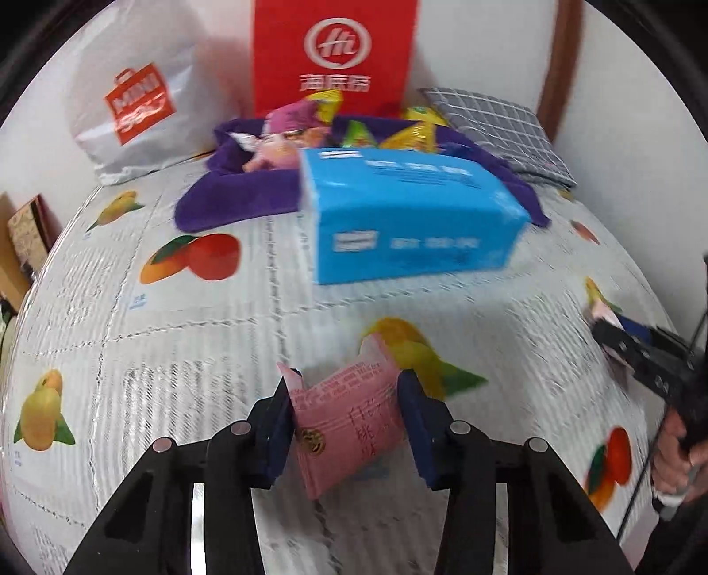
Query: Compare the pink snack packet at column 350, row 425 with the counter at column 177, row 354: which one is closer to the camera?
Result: It looks like the pink snack packet is nearer.
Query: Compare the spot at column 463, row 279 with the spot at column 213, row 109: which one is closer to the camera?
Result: It looks like the spot at column 463, row 279 is nearer.
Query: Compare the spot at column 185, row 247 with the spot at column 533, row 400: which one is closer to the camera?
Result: It looks like the spot at column 533, row 400 is nearer.
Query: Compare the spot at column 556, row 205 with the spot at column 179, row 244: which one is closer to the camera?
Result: It looks like the spot at column 179, row 244 is nearer.
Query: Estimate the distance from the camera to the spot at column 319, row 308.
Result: Somewhere near 156 millimeters.
